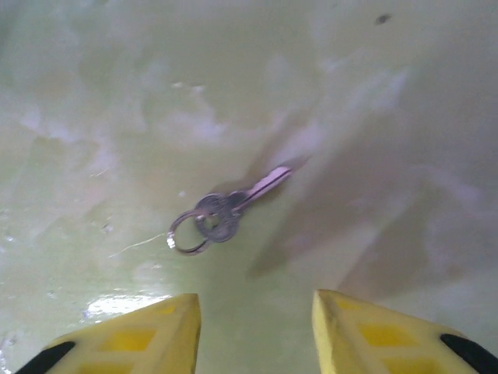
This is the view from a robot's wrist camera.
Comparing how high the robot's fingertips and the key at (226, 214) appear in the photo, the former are lower.
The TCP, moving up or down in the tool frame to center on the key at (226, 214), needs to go 1in up.
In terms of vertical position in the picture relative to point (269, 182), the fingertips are further down.
